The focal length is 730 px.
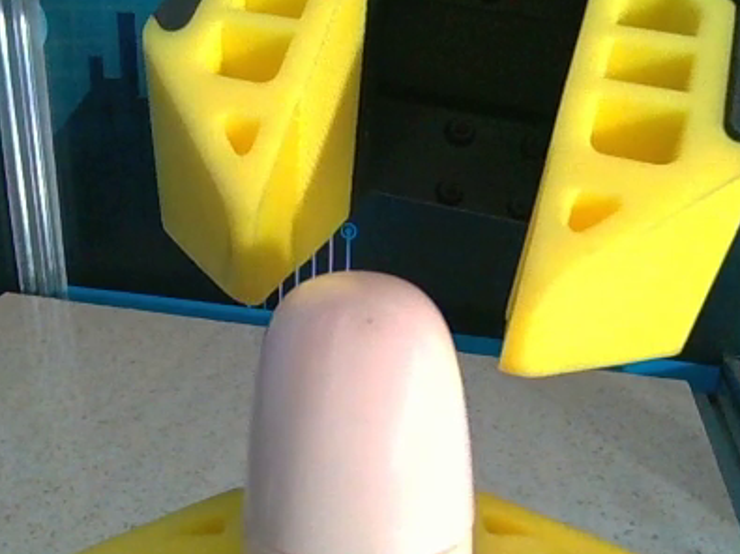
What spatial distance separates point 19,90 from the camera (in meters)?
0.76

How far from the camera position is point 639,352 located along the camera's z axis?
0.10m

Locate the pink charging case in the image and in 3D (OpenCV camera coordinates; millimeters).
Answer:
(355,437), at (-1, 13, 57)

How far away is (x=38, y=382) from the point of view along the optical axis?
603 millimetres

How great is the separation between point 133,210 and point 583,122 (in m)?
0.77

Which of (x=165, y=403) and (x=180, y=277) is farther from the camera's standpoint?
(x=180, y=277)

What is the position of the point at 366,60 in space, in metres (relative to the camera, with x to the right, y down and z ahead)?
(-0.001, -0.040, 0.134)

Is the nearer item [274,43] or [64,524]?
[274,43]

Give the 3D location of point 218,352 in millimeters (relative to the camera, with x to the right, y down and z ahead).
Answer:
(-140, 70, 669)

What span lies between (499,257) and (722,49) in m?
0.62

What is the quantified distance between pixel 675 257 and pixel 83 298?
827 millimetres

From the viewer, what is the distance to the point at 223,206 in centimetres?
8.4

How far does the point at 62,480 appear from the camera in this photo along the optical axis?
0.47m

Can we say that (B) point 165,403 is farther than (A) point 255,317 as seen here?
No

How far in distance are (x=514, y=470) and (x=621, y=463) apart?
77 mm

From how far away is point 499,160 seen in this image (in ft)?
0.50

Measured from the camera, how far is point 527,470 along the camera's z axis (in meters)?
0.50

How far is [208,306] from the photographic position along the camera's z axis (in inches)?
31.32
